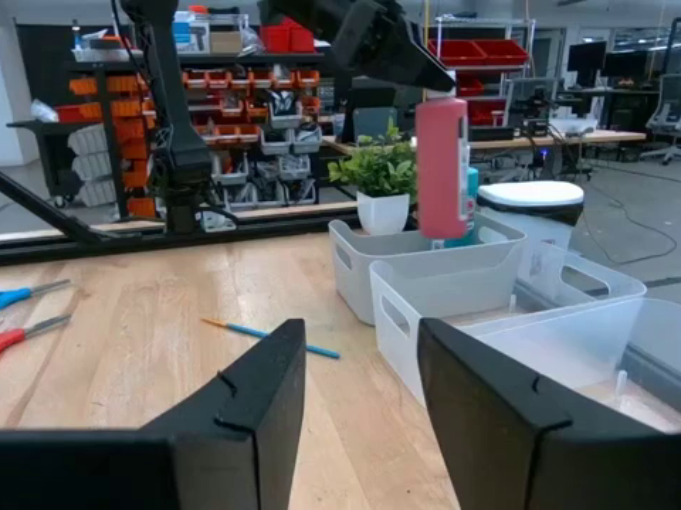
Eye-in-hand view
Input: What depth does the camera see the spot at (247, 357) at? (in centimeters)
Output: I'd say 8.1 cm.
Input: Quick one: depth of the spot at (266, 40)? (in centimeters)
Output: I'd estimate 240.3 cm.
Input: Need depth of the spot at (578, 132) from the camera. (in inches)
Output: 111.7 in, roughly.
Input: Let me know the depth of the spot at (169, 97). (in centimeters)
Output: I'd estimate 65.5 cm.
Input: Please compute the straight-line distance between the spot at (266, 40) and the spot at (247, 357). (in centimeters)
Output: Close to 261.9 cm.
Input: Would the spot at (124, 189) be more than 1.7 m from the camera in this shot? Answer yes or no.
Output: yes
